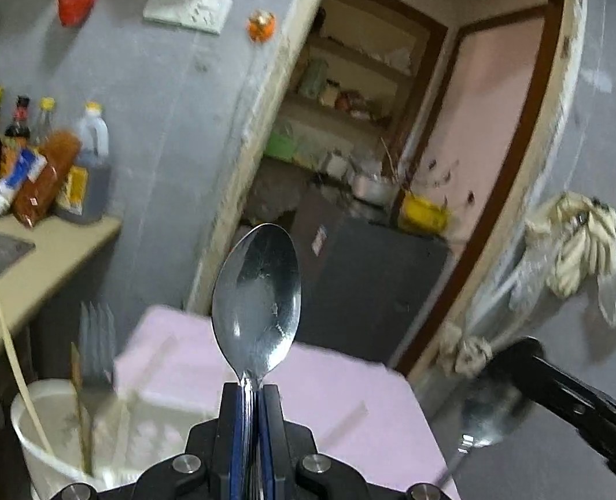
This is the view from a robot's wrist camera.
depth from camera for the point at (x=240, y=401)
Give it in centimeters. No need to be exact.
10 centimeters
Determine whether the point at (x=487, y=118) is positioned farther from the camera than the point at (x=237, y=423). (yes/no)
Yes
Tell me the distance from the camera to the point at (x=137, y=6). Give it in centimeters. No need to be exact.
57 centimeters
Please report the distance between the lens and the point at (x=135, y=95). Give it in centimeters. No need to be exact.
64 centimeters
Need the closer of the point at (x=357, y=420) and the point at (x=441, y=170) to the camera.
The point at (x=357, y=420)
